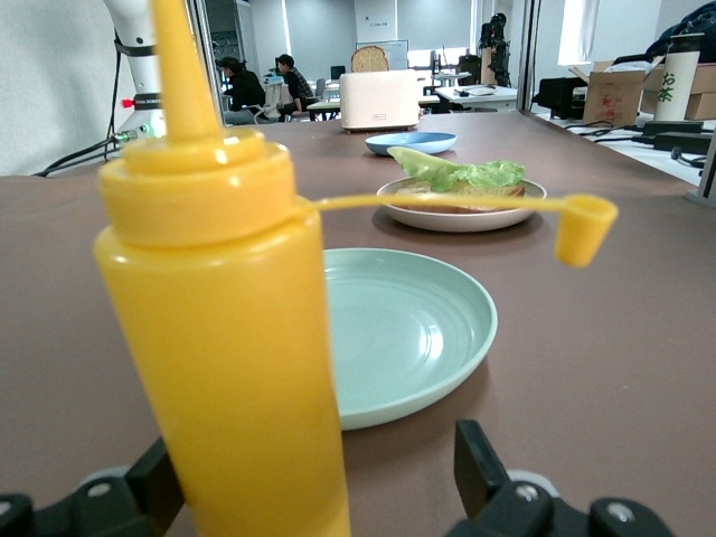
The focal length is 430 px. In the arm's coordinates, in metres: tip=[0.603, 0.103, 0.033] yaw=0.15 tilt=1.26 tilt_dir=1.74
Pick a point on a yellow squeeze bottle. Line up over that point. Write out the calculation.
Yellow squeeze bottle: pixel (209, 251)
Going straight down, the gripper lands at: (342, 501)
Error right in the picture ≈ -0.011 m
Error up in the picture ≈ -0.049 m, ignoring height (the point only appears above the landing spot because of the viewpoint)
Picture right, in the arm's axes = (cos(yaw), sin(yaw)) = (cos(0.15), sin(0.15)) = (0.989, 0.149)
Picture up, in the arm's axes = (-sin(yaw), cos(yaw)) = (-0.149, 0.989)
Move = error right × picture right + error up × picture up = -0.011 × (0.989, 0.149) + (-0.049) × (-0.149, 0.989) = (-0.004, -0.050) m
Target = tip + move = (0.603, 0.103) + (-0.004, -0.050) = (0.599, 0.053) m
Length of the move = √((-0.004)² + (-0.050)²) = 0.050 m
Already lined up (within 0.02 m)? 0.050 ≥ 0.02, so no
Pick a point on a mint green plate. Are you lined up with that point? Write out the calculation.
Mint green plate: pixel (414, 321)
Going straight down, the gripper lands at: (342, 501)
Error right in the picture ≈ 0.046 m
Error up in the picture ≈ 0.129 m
Picture right, in the arm's axes = (cos(yaw), sin(yaw)) = (cos(0.15), sin(0.15)) = (0.989, 0.149)
Picture up, in the arm's axes = (-sin(yaw), cos(yaw)) = (-0.149, 0.989)
Move = error right × picture right + error up × picture up = 0.046 × (0.989, 0.149) + 0.129 × (-0.149, 0.989) = (0.026, 0.134) m
Target = tip + move = (0.603, 0.103) + (0.026, 0.134) = (0.629, 0.237) m
Length of the move = √(0.026² + 0.134²) = 0.136 m
Lined up (within 0.02 m)? 0.136 ≥ 0.02, so no
